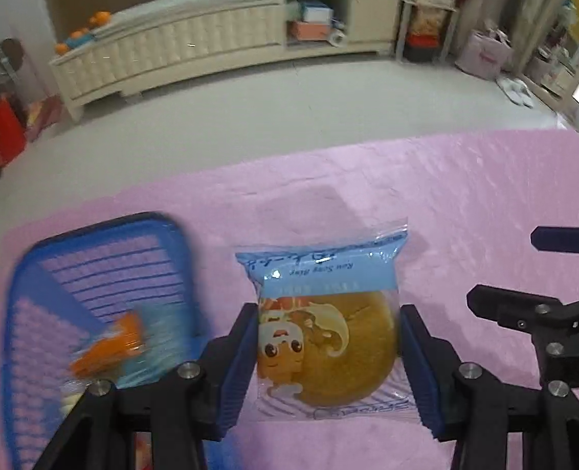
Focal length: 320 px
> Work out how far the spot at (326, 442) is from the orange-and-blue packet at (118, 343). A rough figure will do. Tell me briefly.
Looks like 19 centimeters.
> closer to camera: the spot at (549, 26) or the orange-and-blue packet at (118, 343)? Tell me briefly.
The orange-and-blue packet at (118, 343).
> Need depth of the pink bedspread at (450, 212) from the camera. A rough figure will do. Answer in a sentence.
It's 35 centimeters away.
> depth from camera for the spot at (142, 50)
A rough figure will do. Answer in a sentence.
The camera is 108 centimeters from the spot at (142, 50).
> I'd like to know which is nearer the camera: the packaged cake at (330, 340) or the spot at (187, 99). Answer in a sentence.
Pretty sure it's the packaged cake at (330, 340).
